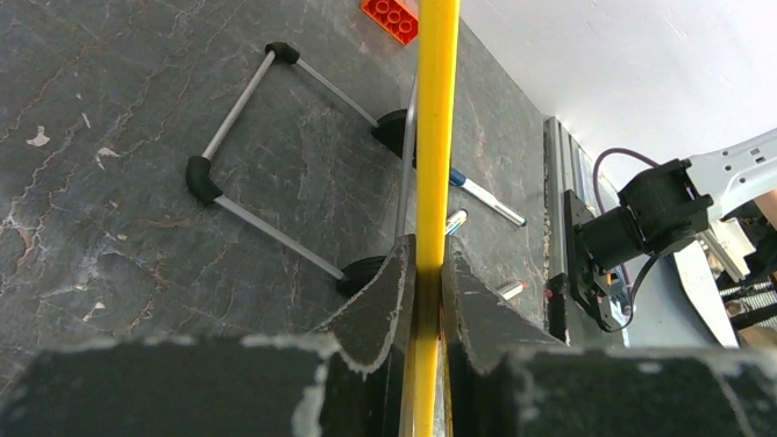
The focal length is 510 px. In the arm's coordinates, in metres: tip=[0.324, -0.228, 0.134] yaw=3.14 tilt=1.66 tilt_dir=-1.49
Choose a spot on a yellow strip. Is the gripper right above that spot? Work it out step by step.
Yellow strip: at (434, 15)
Going straight down, the gripper lands at: (226, 383)
Error right in the picture ~ -0.055 m, after correcting for the viewing angle (in raw pixels, the point is right of the landing spot)
Error up in the picture ~ -0.020 m, after correcting for the viewing angle (in raw pixels, the point is above the landing spot)
Picture right, in the arm's axes = (cos(yaw), sin(yaw)) = (cos(3.14), sin(3.14)) = (-1.000, 0.002)
Picture up, in the arm's axes = (-sin(yaw), cos(yaw)) = (-0.002, -1.000)
Move = error right * picture right + error up * picture up = -0.055 * (-1.000, 0.002) + (-0.020) * (-0.002, -1.000) = (0.055, 0.020) m
Goal = tip + move = (0.324, -0.228) + (0.055, 0.020) = (0.379, -0.208) m
Length of the move = sqrt(0.055**2 + 0.020**2) = 0.059 m
Lined up (within 0.02 m)? 0.059 >= 0.02, so no
